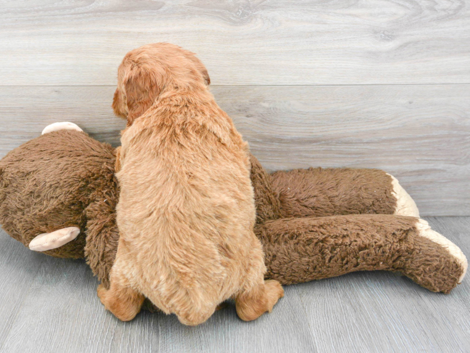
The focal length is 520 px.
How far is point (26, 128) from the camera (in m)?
0.76
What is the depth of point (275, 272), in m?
0.65
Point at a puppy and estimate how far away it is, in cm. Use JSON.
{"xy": [181, 196], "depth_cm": 55.3}
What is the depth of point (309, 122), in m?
0.76
